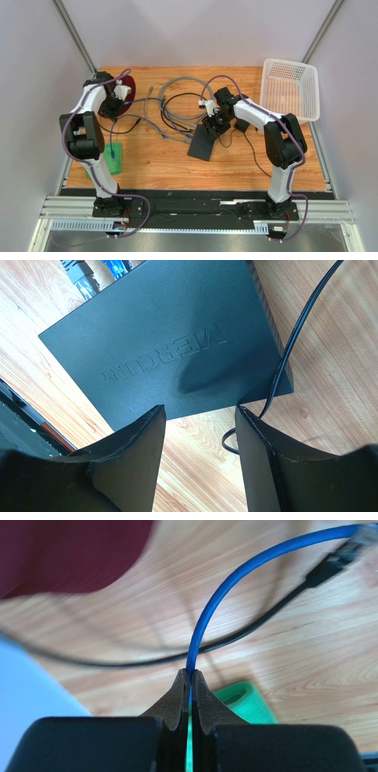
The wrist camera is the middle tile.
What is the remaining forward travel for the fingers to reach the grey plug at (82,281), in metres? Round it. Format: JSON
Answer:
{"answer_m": 0.06}
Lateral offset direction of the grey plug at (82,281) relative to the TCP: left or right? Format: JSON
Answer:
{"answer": "left"}
